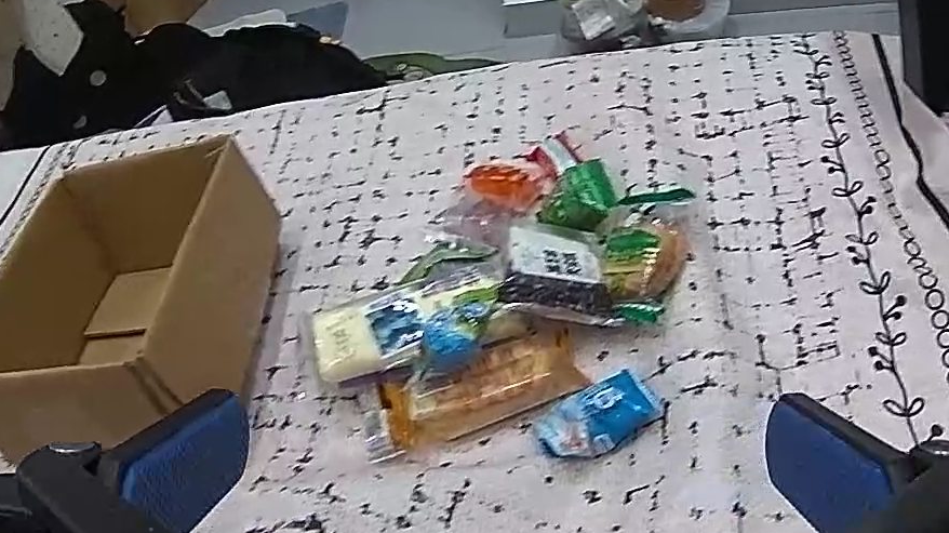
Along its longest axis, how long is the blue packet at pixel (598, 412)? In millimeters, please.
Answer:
64
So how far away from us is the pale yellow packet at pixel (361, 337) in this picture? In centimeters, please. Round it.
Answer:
43
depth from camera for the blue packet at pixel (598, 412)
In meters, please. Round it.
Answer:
0.38
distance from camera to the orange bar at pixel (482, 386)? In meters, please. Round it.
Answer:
0.41
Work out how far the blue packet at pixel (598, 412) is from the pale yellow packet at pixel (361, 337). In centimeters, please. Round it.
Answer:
13
